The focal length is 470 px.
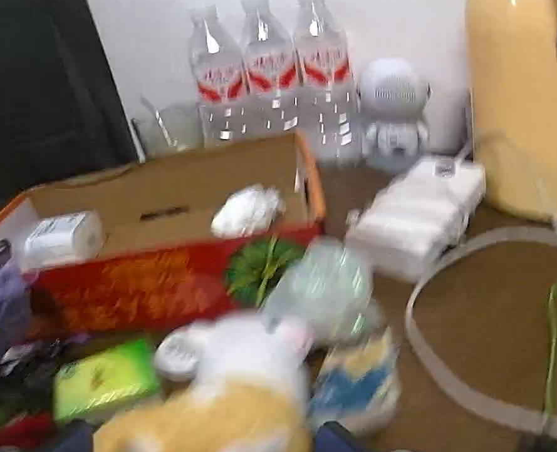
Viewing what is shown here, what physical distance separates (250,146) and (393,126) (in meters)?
0.178

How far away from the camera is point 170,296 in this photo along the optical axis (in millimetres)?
300

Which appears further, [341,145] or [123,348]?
[341,145]

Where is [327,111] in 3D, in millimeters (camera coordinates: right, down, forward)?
(60, -136, 541)

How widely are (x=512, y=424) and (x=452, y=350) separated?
6.6cm

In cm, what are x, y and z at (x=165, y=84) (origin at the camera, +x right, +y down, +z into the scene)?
(-14.0, -18.8, 57.7)

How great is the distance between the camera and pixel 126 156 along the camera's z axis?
57.5cm

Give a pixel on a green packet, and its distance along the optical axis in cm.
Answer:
[106, 381], 25.1 cm

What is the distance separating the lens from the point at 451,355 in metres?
0.261

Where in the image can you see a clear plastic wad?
(319, 287)

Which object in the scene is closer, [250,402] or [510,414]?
[250,402]

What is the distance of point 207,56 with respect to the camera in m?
0.518

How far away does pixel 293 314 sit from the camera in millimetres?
240

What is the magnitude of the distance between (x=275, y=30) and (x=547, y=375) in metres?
0.445

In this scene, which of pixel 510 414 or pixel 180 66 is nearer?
pixel 510 414

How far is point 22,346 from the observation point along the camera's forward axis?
31.0 centimetres

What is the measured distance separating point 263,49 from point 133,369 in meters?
0.391

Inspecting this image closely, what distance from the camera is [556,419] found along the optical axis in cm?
20.2

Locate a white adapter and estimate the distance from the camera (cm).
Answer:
(419,218), 34.8 cm

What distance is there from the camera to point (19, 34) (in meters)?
0.438
